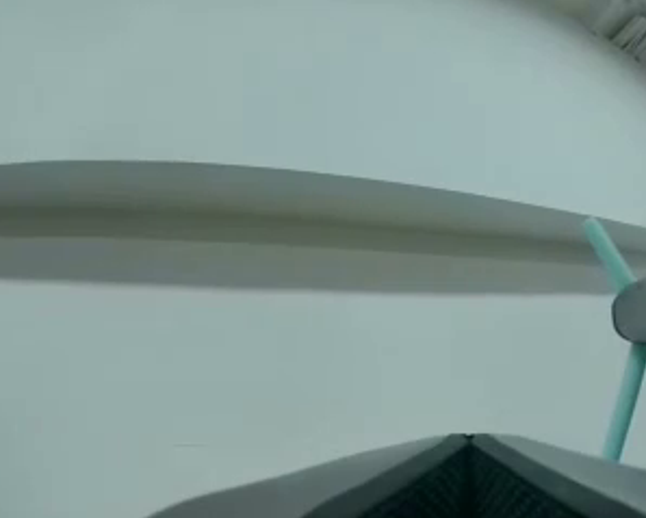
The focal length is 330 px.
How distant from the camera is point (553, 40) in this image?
3.299 feet

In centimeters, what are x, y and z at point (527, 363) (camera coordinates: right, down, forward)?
(40.1, 22.0, 55.5)

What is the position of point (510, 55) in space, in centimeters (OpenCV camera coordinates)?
(55.2, -68.4, 83.9)

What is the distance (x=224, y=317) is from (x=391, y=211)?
1.140 ft

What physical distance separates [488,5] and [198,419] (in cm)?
160.6

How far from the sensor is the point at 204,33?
2.271 feet

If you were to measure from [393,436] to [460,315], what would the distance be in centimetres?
26.2

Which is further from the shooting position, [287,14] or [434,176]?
[287,14]

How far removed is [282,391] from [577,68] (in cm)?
147.9

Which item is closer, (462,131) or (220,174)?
(220,174)

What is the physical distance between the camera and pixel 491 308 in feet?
1.974

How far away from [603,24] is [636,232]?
1.625 metres

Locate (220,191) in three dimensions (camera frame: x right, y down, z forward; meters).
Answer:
(-0.178, -0.113, 0.586)

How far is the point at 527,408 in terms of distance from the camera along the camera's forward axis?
0.515 metres

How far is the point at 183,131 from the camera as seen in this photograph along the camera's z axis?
21.78 inches

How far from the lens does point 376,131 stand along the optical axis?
23.21 inches

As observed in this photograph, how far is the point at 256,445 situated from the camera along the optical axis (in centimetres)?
49.3

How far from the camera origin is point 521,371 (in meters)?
0.547

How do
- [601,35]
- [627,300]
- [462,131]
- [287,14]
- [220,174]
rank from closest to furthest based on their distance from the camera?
[627,300], [220,174], [462,131], [287,14], [601,35]

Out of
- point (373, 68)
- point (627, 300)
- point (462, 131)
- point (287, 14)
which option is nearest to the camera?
point (627, 300)

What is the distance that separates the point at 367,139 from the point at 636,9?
207.5 cm

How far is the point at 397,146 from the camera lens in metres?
0.576
